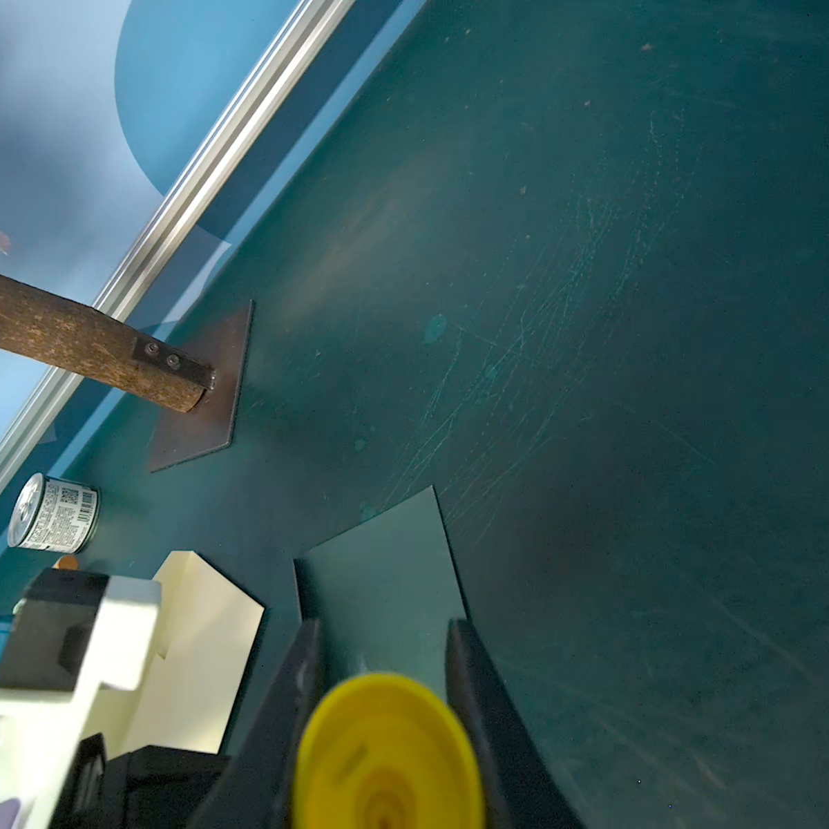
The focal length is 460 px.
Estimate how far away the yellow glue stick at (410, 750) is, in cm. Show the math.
Physical size ~ 2.5 cm
Edge pixels: (298, 750), (473, 750)
Size in pixels = 473 - 298 = 175 px
Distance from the camera = focal length * physical size / size in pixels = 460 * 2.5 / 175 = 6.6 cm
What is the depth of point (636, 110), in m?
0.268
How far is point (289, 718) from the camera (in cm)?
7.6
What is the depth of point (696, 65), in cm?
25.4
